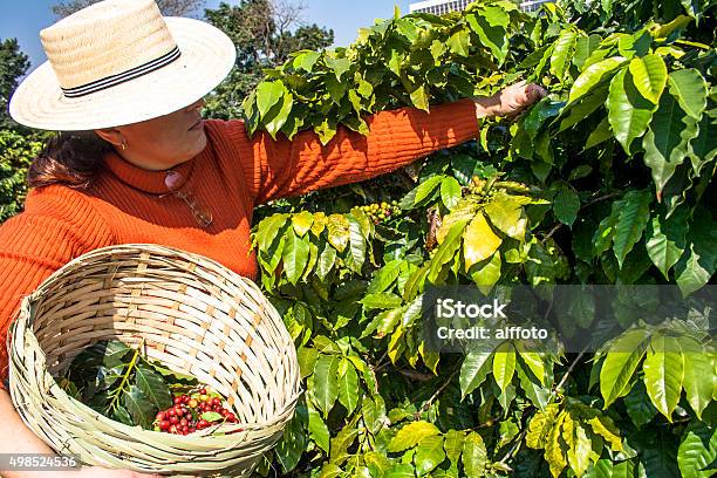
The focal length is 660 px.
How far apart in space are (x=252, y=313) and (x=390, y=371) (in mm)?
592

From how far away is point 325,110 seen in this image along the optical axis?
6.17 feet

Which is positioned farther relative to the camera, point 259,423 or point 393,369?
point 393,369

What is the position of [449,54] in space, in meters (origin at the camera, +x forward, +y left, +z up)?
(1.79, -0.25, 0.50)

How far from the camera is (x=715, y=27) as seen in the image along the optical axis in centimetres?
149

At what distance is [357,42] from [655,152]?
3.22 ft

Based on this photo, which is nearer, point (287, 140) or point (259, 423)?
point (259, 423)

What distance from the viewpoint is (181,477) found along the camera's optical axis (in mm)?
1247

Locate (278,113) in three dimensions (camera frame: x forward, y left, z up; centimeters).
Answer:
(183, 22, 35)

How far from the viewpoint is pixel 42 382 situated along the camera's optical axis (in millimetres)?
1242

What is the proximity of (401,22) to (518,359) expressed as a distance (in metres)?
0.87

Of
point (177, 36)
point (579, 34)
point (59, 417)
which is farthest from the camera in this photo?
point (177, 36)

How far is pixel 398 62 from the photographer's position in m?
1.73

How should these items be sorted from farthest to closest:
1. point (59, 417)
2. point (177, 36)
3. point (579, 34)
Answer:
point (177, 36)
point (579, 34)
point (59, 417)

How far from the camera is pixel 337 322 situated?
2.03m

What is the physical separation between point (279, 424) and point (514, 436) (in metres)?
0.72

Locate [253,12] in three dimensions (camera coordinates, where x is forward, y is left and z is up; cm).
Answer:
(1709, 271, 585)

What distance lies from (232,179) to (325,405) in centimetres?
69

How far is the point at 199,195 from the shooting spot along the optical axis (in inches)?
72.5

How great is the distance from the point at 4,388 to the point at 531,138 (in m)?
1.28

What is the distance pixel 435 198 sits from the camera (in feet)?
5.87

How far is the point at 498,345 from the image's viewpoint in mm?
1516

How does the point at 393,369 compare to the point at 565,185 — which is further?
the point at 393,369
